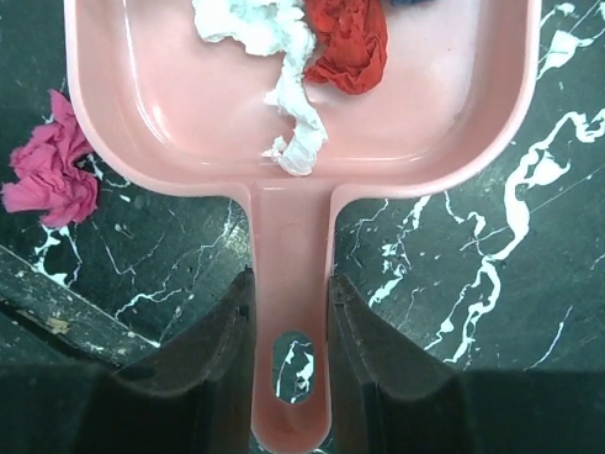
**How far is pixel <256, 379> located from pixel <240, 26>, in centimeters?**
roughly 11.0 centimeters

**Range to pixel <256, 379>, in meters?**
It's about 0.142 meters away.

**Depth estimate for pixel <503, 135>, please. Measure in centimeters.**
The depth is 13.5 centimeters.

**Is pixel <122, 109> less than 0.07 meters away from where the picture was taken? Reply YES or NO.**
NO.

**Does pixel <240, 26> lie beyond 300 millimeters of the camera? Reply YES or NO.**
NO.

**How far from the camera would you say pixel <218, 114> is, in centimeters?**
Somewhere near 16.5 centimeters.

